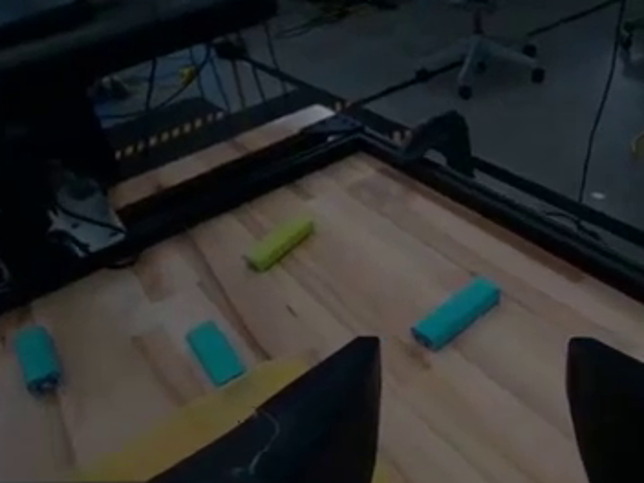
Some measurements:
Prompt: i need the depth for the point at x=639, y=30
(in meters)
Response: 2.99 meters from the camera.

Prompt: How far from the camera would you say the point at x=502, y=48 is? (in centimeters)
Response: 305 centimeters from the camera.

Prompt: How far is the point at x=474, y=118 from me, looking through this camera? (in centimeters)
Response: 268 centimeters or so.

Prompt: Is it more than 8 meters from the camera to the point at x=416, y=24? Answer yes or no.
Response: No

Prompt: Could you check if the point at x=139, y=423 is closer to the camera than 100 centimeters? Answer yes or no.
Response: Yes

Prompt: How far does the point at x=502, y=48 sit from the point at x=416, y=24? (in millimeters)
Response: It's about 1078 millimeters.

